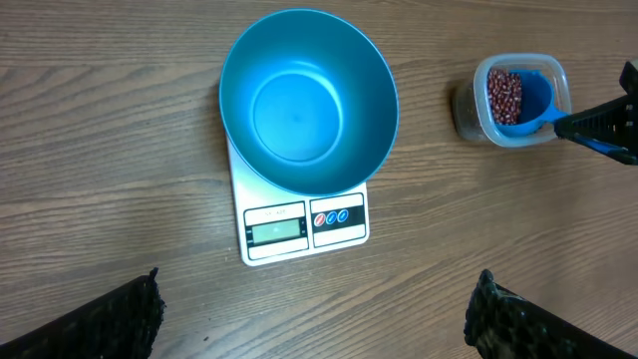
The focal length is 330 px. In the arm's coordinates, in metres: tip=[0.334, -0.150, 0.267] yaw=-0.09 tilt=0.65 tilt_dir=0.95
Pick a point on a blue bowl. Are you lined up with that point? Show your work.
Blue bowl: at (309, 99)
Spot straight below the gripper: (228, 233)
Gap right in the picture ~ 0.076 m
Gap up in the picture ~ 0.145 m
Picture right, in the arm's axes = (cos(yaw), sin(yaw)) = (cos(-0.09), sin(-0.09)) = (0.996, -0.090)
Picture up, in the arm's axes = (-sin(yaw), cos(yaw)) = (0.090, 0.996)
Move = gap right * picture right + gap up * picture up = 0.076 * (0.996, -0.090) + 0.145 * (0.090, 0.996) = (0.089, 0.138) m
New position = tip + move = (0.334, -0.150) + (0.089, 0.138) = (0.423, -0.012) m
Length of the move = sqrt(0.089**2 + 0.138**2) = 0.164 m
Lined up (within 0.02 m)? 0.164 >= 0.02, so no
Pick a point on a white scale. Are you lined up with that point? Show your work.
White scale: at (293, 225)
Spot straight below the gripper: (228, 233)
Gap right in the picture ~ 0.068 m
Gap up in the picture ~ 0.008 m
Picture right, in the arm's axes = (cos(yaw), sin(yaw)) = (cos(-0.09), sin(-0.09)) = (0.996, -0.090)
Picture up, in the arm's axes = (-sin(yaw), cos(yaw)) = (0.090, 0.996)
Move = gap right * picture right + gap up * picture up = 0.068 * (0.996, -0.090) + 0.008 * (0.090, 0.996) = (0.068, 0.002) m
New position = tip + move = (0.334, -0.150) + (0.068, 0.002) = (0.402, -0.148) m
Length of the move = sqrt(0.068**2 + 0.002**2) = 0.068 m
Lined up (within 0.02 m)? 0.068 >= 0.02, so no
